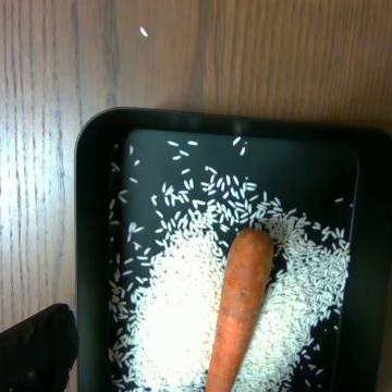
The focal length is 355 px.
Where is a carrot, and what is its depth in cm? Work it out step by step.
Location: (241, 305)
Endpoints: (219, 308), (260, 314)
Size in the image = sqrt((260 - 219)^2 + (314 - 308)^2) = 41 px
Physical size: about 2.7 cm
Depth = focal length * physical size / size in the image = 355 * 2.7 / 41 = 23.4 cm
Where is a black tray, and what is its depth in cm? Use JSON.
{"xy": [94, 218], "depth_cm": 20.5}
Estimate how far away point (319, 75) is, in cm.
23.4
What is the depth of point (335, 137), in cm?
23.5
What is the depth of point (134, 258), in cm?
23.3
